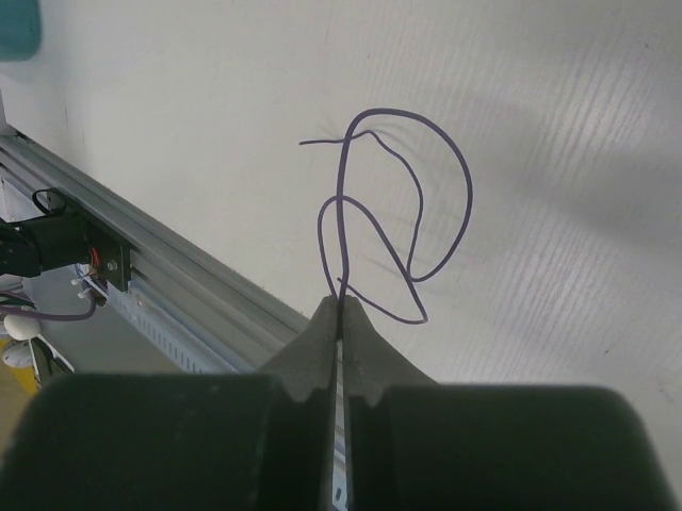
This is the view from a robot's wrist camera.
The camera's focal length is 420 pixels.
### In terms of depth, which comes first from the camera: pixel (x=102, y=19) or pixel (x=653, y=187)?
pixel (x=653, y=187)

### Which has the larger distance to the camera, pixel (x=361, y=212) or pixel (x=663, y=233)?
pixel (x=361, y=212)

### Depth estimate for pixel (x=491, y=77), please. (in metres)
0.206 m

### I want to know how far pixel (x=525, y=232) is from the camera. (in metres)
0.215 m

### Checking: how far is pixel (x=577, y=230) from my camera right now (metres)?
0.201 m

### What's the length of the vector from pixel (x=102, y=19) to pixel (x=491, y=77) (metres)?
0.387 m

